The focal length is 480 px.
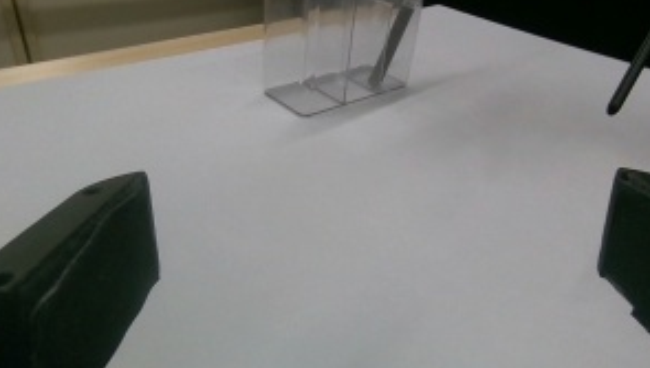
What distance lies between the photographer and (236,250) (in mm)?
246

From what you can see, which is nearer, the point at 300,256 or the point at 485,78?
the point at 300,256

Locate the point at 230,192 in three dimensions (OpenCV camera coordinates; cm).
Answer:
(-5.6, 0.5, 28.6)

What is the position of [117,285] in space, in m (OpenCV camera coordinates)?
(-0.033, 0.016, 0.078)

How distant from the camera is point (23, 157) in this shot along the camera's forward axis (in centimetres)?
29.8

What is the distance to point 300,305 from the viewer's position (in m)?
0.220

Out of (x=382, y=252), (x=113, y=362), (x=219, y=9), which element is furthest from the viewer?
(x=219, y=9)

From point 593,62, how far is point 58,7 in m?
1.390

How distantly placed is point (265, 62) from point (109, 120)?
126 millimetres

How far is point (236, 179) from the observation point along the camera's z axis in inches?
11.65

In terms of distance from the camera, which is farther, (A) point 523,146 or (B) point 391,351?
(A) point 523,146

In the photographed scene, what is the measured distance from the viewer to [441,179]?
1.030 ft

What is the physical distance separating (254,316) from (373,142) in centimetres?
17.5

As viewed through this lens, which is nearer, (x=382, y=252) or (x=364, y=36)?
(x=382, y=252)

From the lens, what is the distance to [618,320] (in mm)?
228

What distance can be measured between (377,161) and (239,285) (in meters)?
0.140

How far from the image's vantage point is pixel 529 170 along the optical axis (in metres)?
0.334

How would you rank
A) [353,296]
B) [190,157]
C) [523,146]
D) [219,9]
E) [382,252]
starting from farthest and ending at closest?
[219,9] > [523,146] > [190,157] > [382,252] > [353,296]

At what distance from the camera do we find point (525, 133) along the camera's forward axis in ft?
1.245

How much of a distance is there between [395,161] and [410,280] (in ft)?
0.362

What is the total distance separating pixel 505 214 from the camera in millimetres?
288

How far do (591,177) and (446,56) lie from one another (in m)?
0.234

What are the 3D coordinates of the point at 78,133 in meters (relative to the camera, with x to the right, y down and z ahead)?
(-0.168, -0.035, 0.326)
